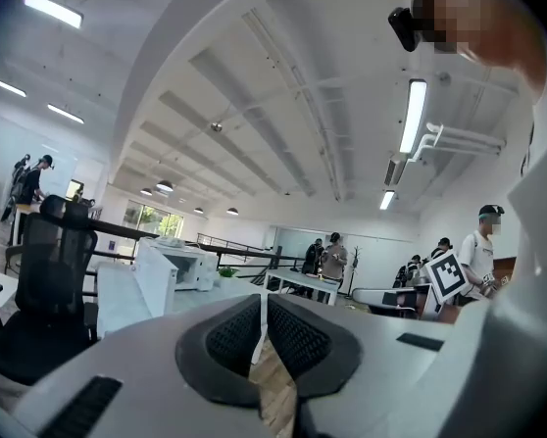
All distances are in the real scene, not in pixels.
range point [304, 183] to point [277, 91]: 3.55 metres
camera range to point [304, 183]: 5.42 metres
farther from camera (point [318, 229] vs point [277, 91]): point [318, 229]
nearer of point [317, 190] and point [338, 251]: point [338, 251]
